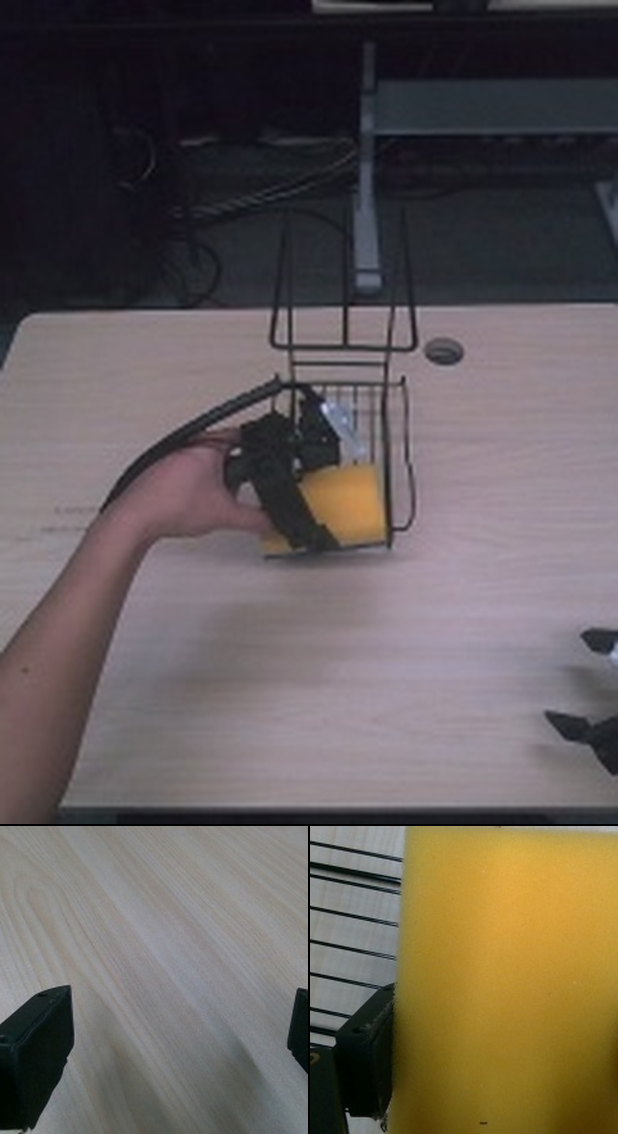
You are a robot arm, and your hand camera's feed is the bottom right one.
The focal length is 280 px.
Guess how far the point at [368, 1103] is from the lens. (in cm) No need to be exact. 7 centimetres.
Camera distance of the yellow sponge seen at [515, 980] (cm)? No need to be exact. 7 centimetres.
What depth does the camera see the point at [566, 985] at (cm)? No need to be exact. 7 centimetres.
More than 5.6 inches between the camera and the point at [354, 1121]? Yes.
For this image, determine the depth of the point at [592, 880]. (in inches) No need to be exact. 3 inches.
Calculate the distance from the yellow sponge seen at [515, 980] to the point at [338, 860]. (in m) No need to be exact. 0.18 metres.
